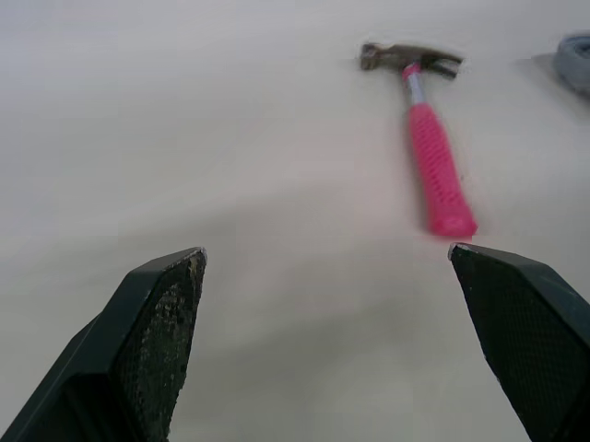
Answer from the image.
Pixel (540, 286) — depth?

Around 2.7 inches.

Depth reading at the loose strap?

I can't tell, because I don't see any loose strap.

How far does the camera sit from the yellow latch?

I can't find the yellow latch in this picture.

From where this photo was taken, how far away is pixel (147, 298)?

It's about 2.6 inches away.

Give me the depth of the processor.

This image doesn't seem to have a processor in it.

Give a pixel on a hammer, and its distance along the optical axis in inches.

(427, 138), 7.9 inches

